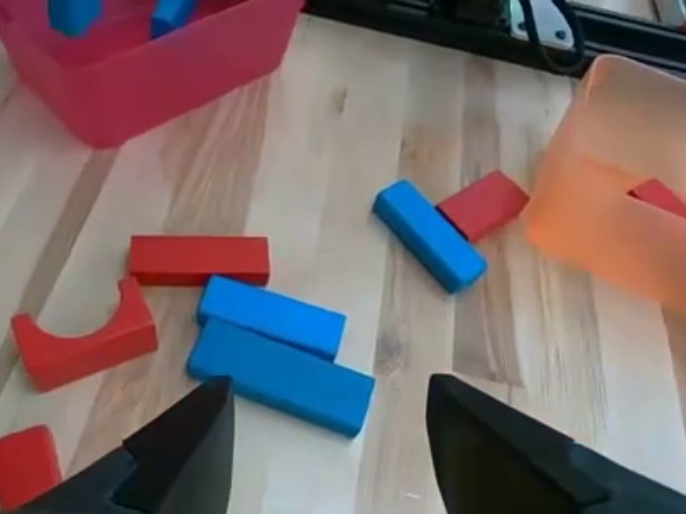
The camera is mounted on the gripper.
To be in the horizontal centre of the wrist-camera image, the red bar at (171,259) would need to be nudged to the right.
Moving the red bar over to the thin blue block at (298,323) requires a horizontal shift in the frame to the right.
